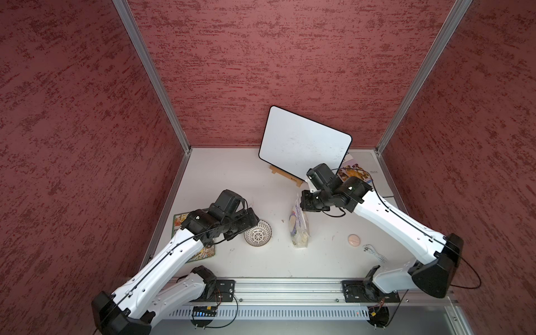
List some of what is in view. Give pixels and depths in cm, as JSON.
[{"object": "wooden easel stand", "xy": [275, 170], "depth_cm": 107.3}, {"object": "white board black rim", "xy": [296, 144], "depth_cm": 97.7}, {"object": "aluminium front rail", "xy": [267, 287], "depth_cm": 77.4}, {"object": "pink round puff", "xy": [354, 240], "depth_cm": 86.5}, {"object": "white coiled cable", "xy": [369, 248], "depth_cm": 84.3}]
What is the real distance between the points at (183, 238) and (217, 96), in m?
0.74
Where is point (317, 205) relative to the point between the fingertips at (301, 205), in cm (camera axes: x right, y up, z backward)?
3.5, 2.3, 12.1
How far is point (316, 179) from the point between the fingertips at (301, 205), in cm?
20.6
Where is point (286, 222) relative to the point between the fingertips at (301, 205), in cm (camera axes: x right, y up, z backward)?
-4.5, -11.4, -17.1
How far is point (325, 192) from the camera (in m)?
0.59
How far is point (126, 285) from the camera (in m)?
0.41
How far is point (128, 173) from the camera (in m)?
0.77
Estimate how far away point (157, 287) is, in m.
0.42
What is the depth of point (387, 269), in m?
0.61
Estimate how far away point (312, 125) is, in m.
0.91
